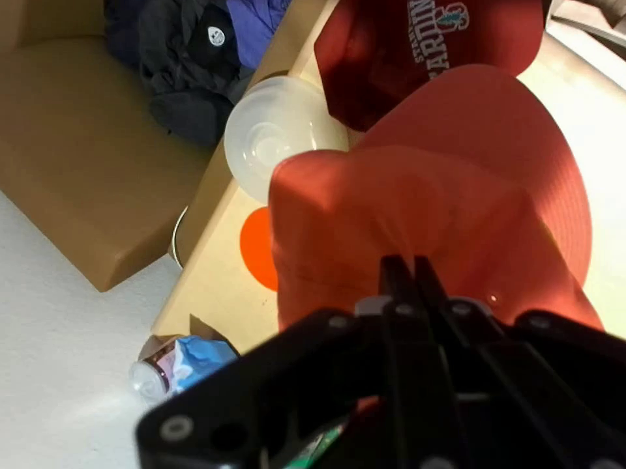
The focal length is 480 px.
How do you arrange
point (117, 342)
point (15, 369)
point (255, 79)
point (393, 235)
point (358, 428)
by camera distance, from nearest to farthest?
point (358, 428) < point (393, 235) < point (255, 79) < point (15, 369) < point (117, 342)

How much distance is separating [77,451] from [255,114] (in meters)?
0.665

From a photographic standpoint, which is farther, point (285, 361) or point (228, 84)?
point (228, 84)

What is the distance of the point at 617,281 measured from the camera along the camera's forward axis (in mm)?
597

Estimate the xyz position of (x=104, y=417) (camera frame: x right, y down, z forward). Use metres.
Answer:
(-0.386, 0.340, 0.888)

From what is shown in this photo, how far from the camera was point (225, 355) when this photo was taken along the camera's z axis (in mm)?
882

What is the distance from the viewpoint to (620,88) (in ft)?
1.718

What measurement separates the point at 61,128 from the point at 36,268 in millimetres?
291

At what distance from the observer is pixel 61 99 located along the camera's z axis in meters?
1.038

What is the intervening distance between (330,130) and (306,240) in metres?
0.511

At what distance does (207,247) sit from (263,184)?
0.693 feet

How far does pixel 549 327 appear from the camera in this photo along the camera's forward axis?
0.116 m

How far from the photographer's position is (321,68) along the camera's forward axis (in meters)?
0.636

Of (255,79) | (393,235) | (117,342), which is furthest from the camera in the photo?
(117,342)

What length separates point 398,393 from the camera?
0.088m

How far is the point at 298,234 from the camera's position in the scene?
0.179 metres

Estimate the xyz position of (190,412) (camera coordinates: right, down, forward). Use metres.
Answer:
(-0.023, 0.033, 0.089)

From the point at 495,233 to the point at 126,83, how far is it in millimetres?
1124

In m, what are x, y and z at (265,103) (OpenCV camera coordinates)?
(-0.067, -0.183, 0.668)

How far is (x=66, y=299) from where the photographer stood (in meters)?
0.970

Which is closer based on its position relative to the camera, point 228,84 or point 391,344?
point 391,344

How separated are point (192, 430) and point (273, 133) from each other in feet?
2.019

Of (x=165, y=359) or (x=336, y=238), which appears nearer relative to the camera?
(x=336, y=238)
